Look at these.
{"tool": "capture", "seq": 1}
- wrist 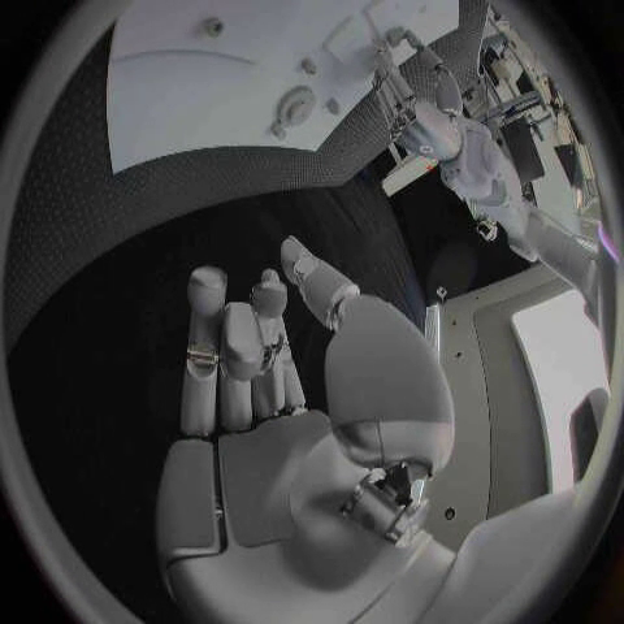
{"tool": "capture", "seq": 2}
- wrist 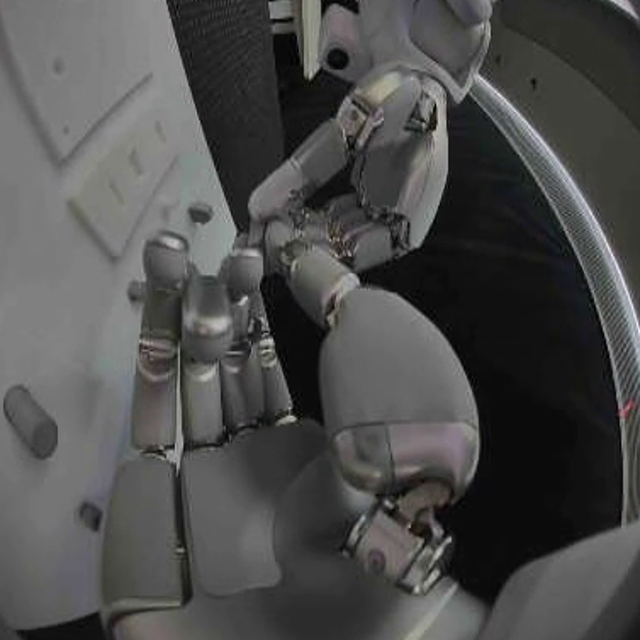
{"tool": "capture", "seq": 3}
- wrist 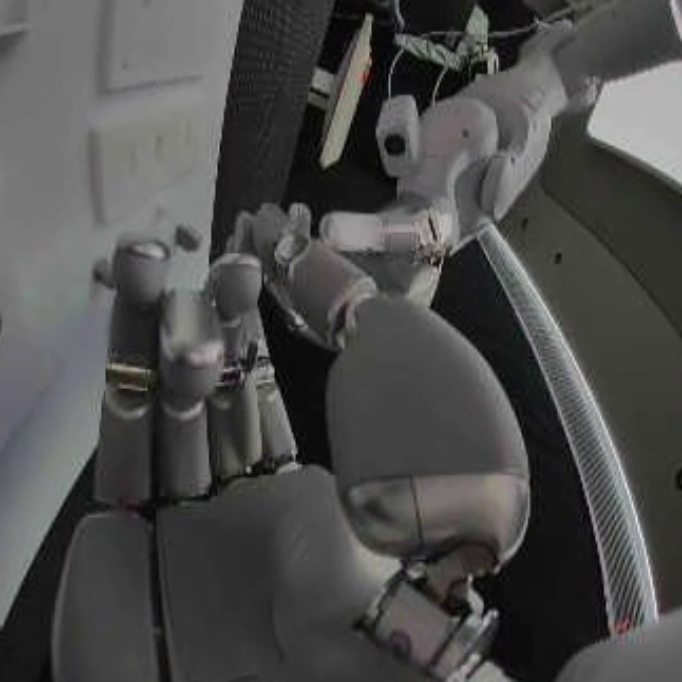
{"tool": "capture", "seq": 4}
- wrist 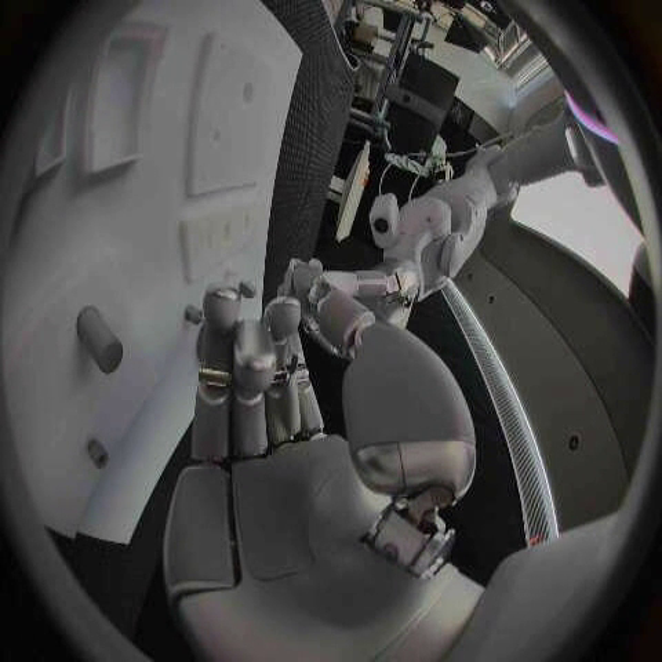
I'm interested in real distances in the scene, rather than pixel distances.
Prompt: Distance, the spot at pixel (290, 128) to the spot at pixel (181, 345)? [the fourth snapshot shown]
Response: Straight line: 0.28 meters.

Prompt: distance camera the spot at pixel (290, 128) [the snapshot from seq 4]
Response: Estimated at 0.21 meters.

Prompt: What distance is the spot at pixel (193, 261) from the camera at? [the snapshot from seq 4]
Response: Roughly 0.14 meters.

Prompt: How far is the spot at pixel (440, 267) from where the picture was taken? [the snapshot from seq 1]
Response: Estimated at 2.22 meters.

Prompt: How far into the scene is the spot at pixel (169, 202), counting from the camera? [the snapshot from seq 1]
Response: About 0.20 meters.

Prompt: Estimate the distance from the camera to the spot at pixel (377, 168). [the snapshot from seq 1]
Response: Looks like 2.08 meters.

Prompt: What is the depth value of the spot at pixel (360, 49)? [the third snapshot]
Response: That's 1.04 meters.

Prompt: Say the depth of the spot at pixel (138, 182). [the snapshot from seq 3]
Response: It's 0.14 meters away.

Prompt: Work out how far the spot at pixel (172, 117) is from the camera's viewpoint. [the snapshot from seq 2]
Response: About 0.15 meters.

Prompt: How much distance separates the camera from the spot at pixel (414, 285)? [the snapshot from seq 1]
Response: Roughly 2.33 meters from the viewpoint.

